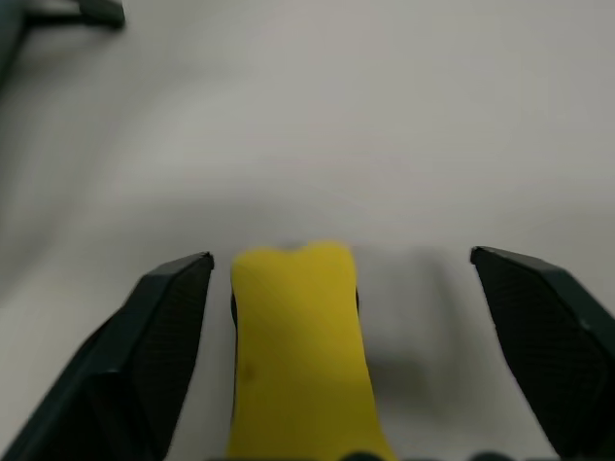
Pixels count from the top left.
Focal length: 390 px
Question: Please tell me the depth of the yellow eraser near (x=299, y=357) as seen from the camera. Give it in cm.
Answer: 9.3 cm

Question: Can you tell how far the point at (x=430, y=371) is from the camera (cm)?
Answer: 10.9 cm

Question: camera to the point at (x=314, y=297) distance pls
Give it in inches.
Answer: 4.0 in

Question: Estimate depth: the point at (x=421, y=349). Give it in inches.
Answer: 4.4 in

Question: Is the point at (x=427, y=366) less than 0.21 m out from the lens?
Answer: yes

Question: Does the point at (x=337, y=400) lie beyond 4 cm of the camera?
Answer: yes

